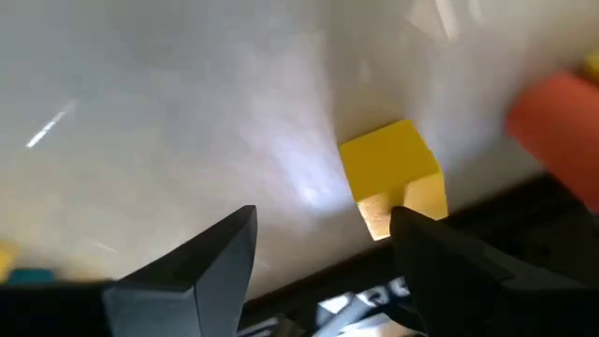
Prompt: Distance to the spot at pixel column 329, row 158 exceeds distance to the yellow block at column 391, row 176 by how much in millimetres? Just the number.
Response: 24

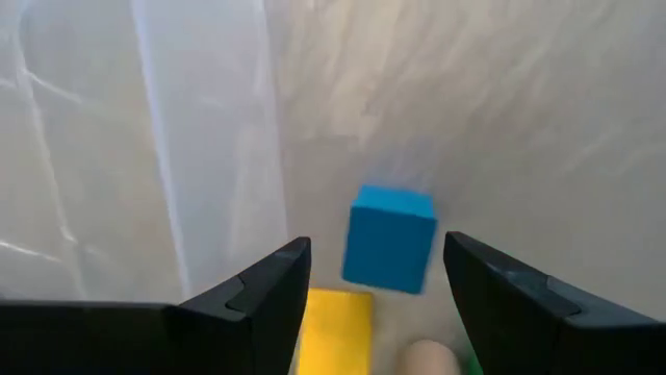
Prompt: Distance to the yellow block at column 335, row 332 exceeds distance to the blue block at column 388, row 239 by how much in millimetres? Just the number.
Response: 30

